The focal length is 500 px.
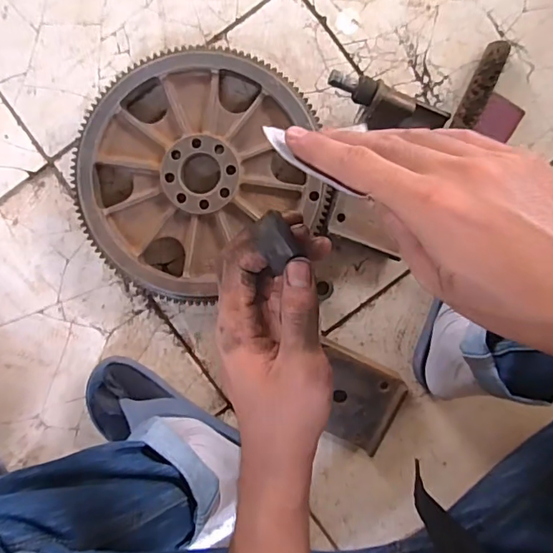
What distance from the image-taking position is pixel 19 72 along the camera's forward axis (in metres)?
0.650

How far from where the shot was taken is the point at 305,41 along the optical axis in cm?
64.2

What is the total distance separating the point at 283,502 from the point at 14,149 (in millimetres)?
596

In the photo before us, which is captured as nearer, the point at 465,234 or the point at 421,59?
the point at 465,234

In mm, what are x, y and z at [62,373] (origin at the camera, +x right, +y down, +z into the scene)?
(-287, 129, 677)

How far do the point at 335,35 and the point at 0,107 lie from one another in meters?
0.461

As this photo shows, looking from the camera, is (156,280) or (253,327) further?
(156,280)

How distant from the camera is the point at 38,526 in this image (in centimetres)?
34.5

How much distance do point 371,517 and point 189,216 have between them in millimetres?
459

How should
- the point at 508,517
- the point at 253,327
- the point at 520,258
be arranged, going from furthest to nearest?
the point at 508,517
the point at 253,327
the point at 520,258

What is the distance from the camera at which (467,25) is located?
2.091 feet

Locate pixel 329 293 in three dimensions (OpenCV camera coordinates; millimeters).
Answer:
(70, 21, 654)

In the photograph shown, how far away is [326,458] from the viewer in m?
0.684

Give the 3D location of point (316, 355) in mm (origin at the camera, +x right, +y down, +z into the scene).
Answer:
(20, 40, 256)

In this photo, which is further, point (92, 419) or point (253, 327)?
point (92, 419)

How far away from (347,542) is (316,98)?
1.929ft

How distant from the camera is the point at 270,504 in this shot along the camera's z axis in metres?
0.273

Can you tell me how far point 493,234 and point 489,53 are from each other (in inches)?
21.23

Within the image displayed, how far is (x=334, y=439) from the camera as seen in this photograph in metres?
0.675

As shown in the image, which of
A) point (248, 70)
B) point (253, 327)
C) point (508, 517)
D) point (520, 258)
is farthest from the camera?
point (248, 70)

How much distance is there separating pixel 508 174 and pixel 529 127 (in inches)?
20.83

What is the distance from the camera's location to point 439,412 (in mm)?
671

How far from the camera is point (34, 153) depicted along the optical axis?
655mm
